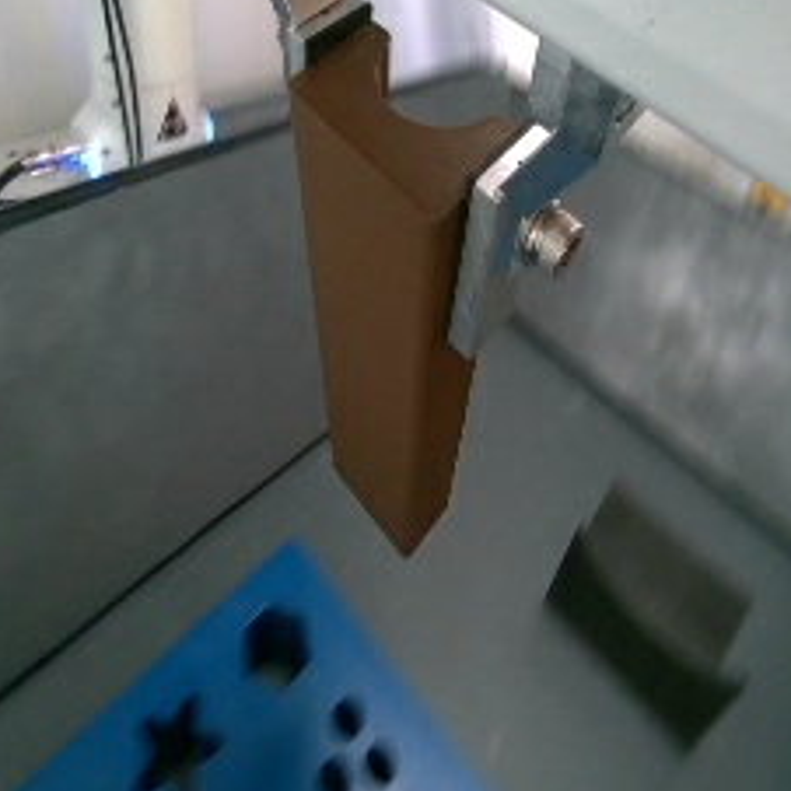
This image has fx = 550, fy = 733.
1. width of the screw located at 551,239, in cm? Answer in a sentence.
To fit around the screw located at 551,239, the fingers should spread 1.1cm.
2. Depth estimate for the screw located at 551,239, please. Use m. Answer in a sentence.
The screw located at 551,239 is at a depth of 0.108m.
